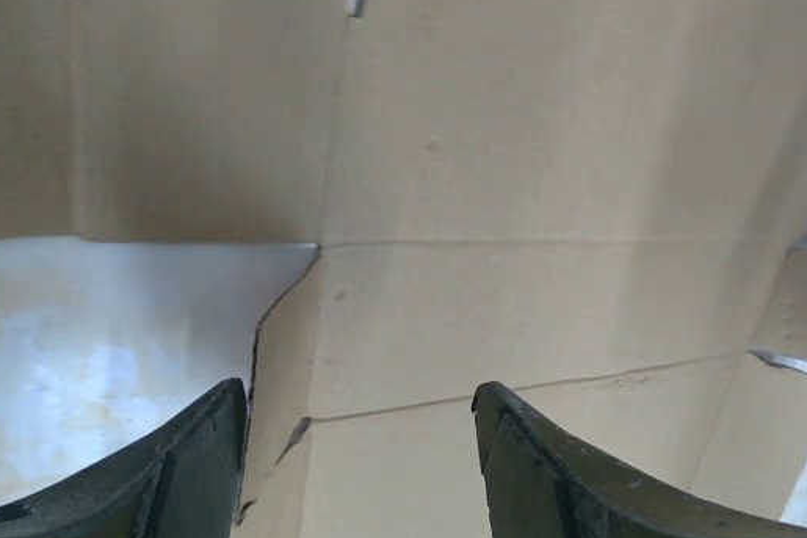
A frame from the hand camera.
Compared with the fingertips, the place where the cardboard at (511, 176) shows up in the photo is higher.
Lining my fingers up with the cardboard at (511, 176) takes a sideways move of 4.7 centimeters right.
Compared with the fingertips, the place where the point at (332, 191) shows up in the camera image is higher.
